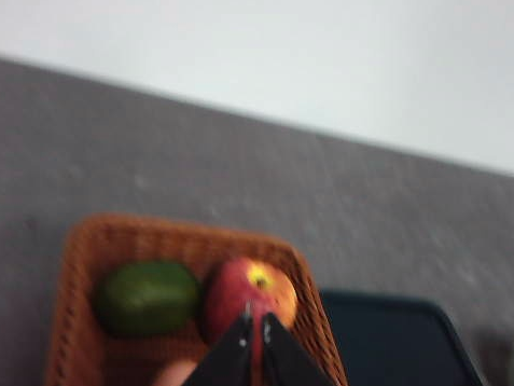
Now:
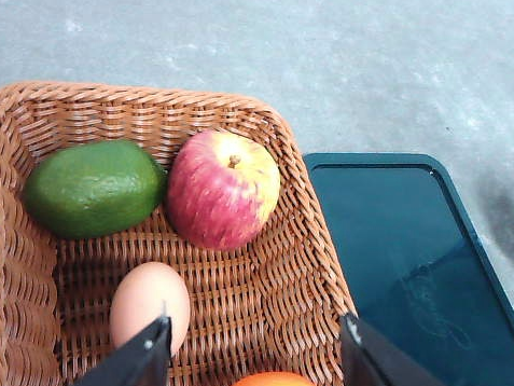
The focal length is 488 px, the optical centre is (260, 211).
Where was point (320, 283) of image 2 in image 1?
out of view
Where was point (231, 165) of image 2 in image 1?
[257, 284]
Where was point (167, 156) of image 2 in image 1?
[205, 277]
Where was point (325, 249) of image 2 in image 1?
[334, 363]
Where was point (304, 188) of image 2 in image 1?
[317, 311]
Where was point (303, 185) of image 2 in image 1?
[316, 309]
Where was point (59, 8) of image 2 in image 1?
[132, 168]
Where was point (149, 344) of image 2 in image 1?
on the gripper
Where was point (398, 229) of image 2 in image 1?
[403, 364]
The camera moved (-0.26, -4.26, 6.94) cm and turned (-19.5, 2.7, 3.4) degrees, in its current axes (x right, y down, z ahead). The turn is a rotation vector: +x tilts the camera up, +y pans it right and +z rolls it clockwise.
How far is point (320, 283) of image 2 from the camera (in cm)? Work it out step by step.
In image 1: out of view, so can't triangulate
Estimated depth ≈ 30.6 cm
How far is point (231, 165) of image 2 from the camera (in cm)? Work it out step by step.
In image 1: (257, 284)
Lens distortion: small
With the camera's turn undone = (257, 284) rotated by (19.5, -2.7, -3.4) degrees = (233, 117)
Parallax in y = 117 - 165 = -48 px
Pixels from centre = 117 - 211 = -94 px
Depth = (focal length · move down - pixels from centre · move ahead) / parallax = (488 · (-4.26) - (-94) · 6.94) / (-48) = (-2078.88 - (-652.36)) / (-48) = -1426.52 / (-48) = 29.7 cm
